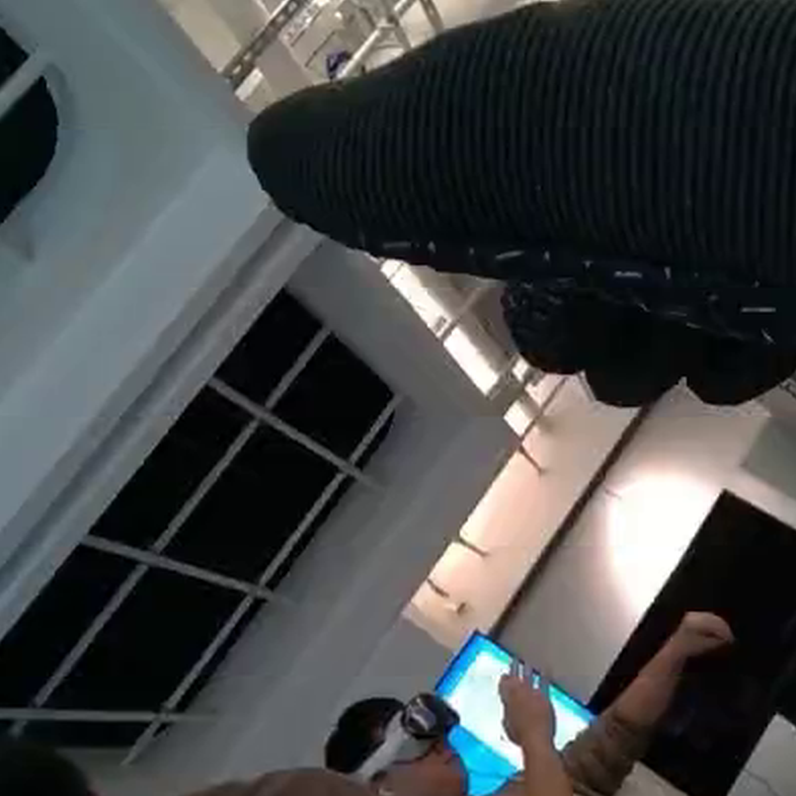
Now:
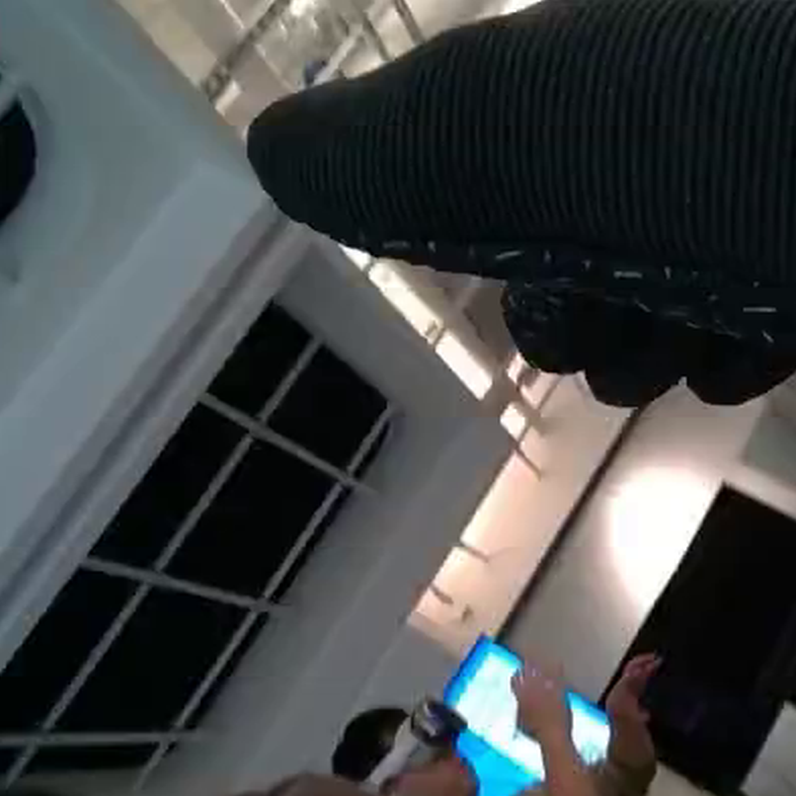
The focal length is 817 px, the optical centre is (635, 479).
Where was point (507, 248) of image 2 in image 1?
on the gripper
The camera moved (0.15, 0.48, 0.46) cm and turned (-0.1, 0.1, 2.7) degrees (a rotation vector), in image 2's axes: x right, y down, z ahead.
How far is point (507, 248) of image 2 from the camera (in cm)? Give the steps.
Same point in image 1: it moves with the camera, so can't triangulate
Depth ≈ 7.7 cm
